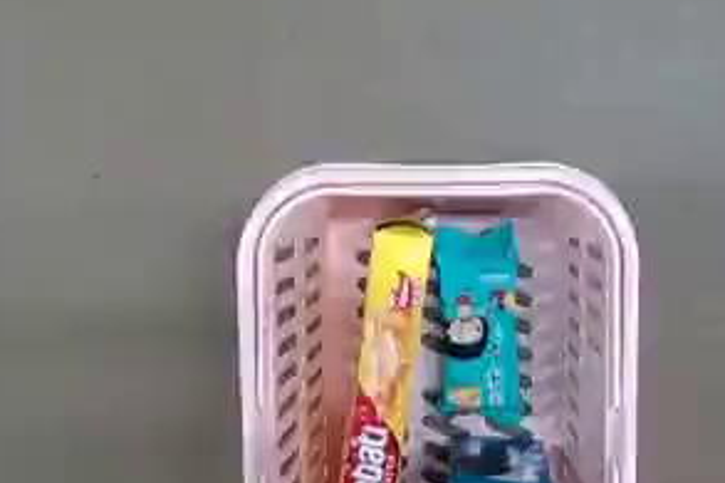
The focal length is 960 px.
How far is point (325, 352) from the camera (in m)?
0.621
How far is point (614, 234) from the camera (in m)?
0.473
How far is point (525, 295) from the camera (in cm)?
63.0
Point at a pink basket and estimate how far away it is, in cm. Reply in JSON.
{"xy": [288, 409], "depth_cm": 52.9}
